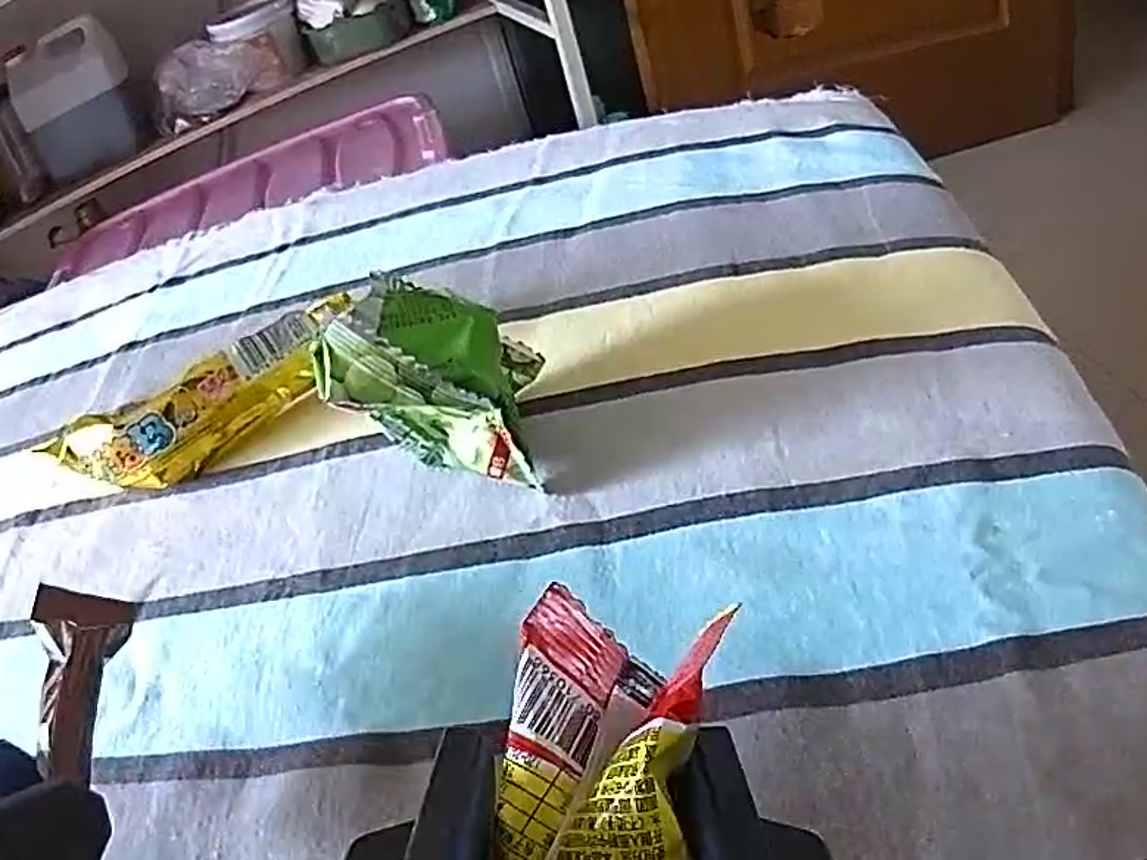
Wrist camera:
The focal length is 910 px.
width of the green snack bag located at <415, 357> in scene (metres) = 0.049
